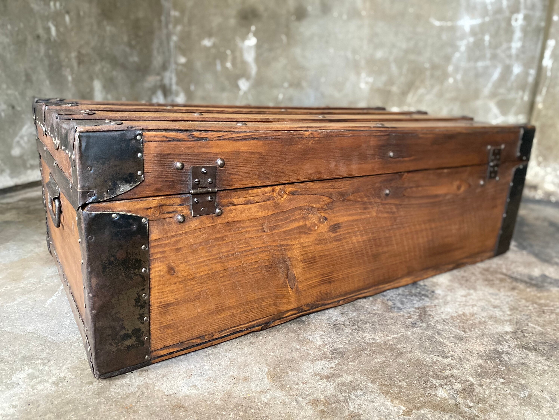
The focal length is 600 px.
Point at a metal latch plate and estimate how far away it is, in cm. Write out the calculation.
Position in the image: (203, 190)
Endpoints: (203, 215), (204, 166)
Size in pixels = √((204 − 203)² + (215 − 166)²) = 49 px
Real size ≈ 7.4 cm
Distance from the camera = focal length × real size / size in pixels = 600 × 7.4 / 49 = 90.6 cm
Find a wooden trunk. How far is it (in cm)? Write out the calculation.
Position in the image: (258, 214)
Endpoints: (47, 237), (523, 183)
Size in pixels = √((523 − 47)² + (237 − 183)²) = 479 px
Real size ≈ 79.4 cm
Distance from the camera = focal length × real size / size in pixels = 600 × 79.4 / 479 = 99.5 cm
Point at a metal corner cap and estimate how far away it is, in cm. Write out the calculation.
Position in the image: (116, 289)
Endpoints: (113, 213), (119, 370)
Size in pixels = √((119 − 113)² + (370 − 213)²) = 157 px
Real size ≈ 22.8 cm
Distance from the camera = focal length × real size / size in pixels = 600 × 22.8 / 157 = 87.1 cm
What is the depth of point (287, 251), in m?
1.017
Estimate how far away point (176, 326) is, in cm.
93.0
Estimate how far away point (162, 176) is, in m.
0.866
